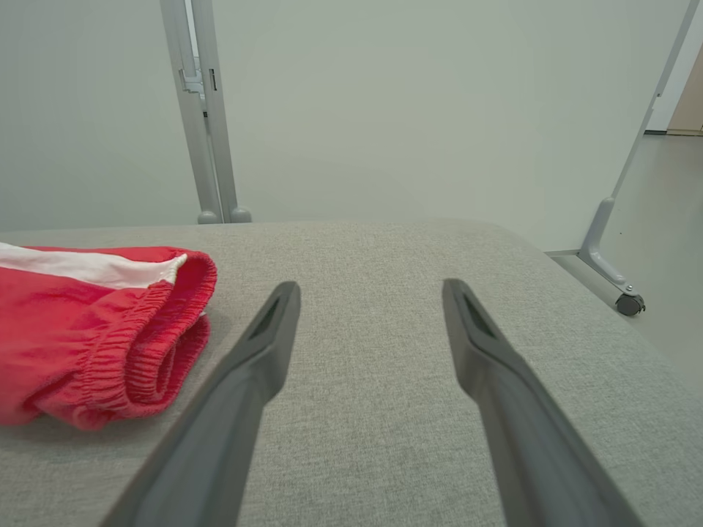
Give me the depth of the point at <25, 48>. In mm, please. About 523 millimetres.
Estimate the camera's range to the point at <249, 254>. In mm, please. About 361 millimetres.
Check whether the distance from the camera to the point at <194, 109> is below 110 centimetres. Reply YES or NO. YES.
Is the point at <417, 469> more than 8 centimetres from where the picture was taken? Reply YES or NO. YES.
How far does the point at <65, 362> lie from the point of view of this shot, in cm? About 17.3 centimetres.
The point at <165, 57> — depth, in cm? About 57.5 centimetres.
